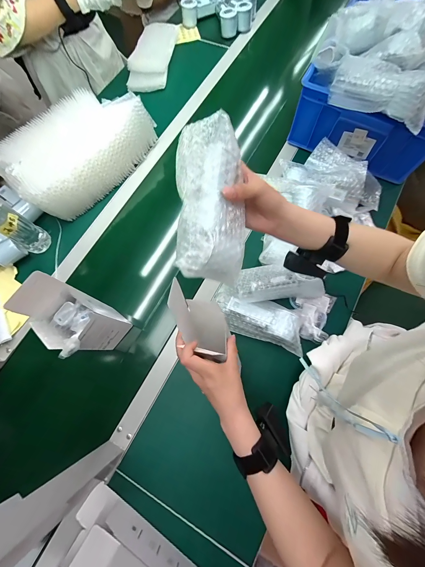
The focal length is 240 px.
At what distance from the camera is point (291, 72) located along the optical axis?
4.199 ft

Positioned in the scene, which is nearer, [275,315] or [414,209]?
[275,315]

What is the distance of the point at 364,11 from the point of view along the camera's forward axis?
48.6 cm

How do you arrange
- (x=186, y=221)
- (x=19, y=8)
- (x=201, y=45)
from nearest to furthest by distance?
1. (x=186, y=221)
2. (x=19, y=8)
3. (x=201, y=45)

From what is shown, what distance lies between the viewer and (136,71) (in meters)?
0.786

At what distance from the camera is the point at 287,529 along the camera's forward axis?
0.286 metres

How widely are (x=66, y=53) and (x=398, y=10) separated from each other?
824mm

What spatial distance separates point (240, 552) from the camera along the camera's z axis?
434 mm

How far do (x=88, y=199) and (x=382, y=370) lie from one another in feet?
2.350

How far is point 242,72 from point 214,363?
1.561 metres

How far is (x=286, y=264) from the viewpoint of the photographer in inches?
15.10

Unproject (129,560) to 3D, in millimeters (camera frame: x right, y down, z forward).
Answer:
(-128, 427, 371)

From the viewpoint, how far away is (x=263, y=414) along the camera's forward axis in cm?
36.3

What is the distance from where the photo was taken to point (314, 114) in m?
0.601

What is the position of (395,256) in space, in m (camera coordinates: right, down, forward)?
(0.267, -0.039, 0.350)

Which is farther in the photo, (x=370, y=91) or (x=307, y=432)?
(x=370, y=91)

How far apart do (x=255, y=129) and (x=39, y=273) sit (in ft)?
5.584

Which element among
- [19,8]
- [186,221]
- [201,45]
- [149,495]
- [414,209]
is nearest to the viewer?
[186,221]

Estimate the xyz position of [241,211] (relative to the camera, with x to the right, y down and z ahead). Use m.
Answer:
(0.037, -0.091, 0.303)

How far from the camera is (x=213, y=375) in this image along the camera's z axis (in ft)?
1.083

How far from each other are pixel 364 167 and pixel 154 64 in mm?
740

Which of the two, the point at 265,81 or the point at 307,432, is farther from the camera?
the point at 265,81

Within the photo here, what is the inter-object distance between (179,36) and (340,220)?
3.334 feet
